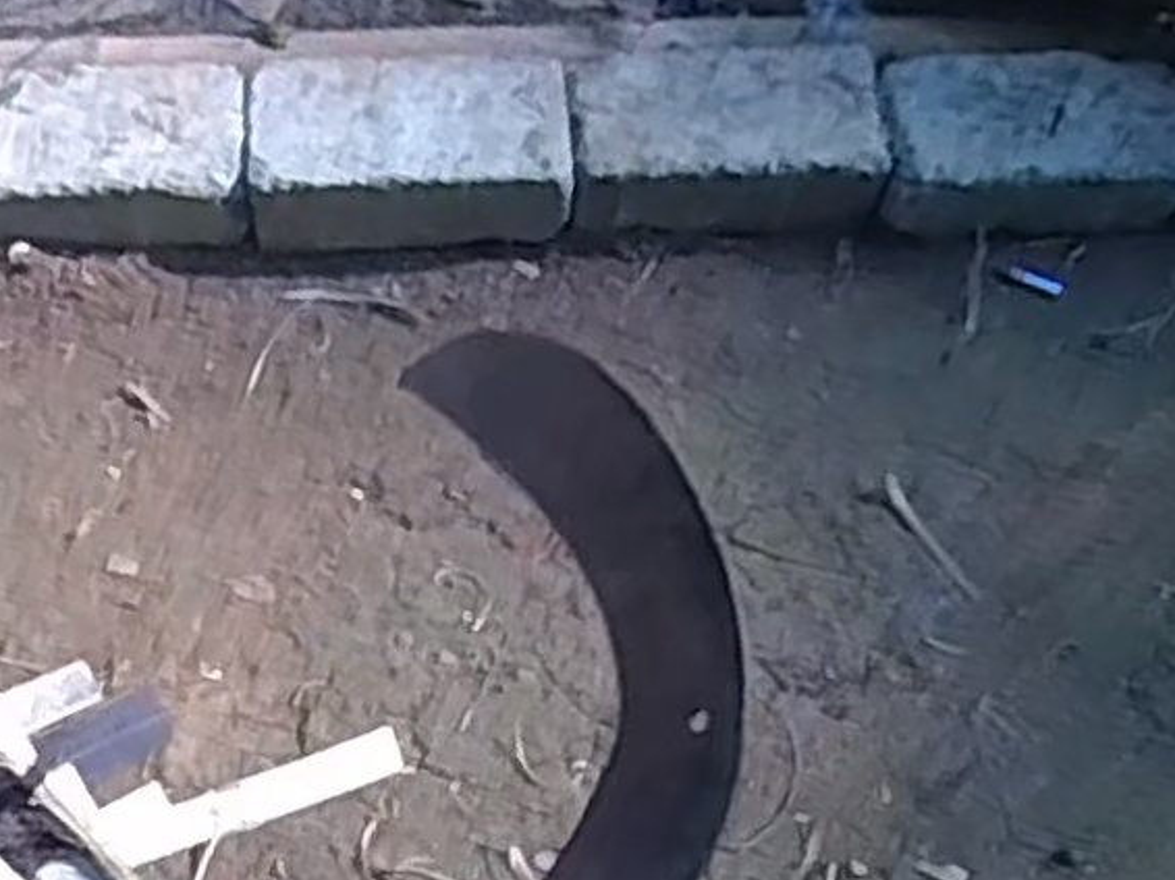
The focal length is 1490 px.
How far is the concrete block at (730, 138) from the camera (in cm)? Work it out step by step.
Edges: (575, 136), (885, 136)
Actual size ≈ 21.0 cm
Size in the image = 885 − 575 = 310 px
Depth = focal length × actual size ÷ size in the image = 1490 × 21.0 ÷ 310 = 100.9 cm
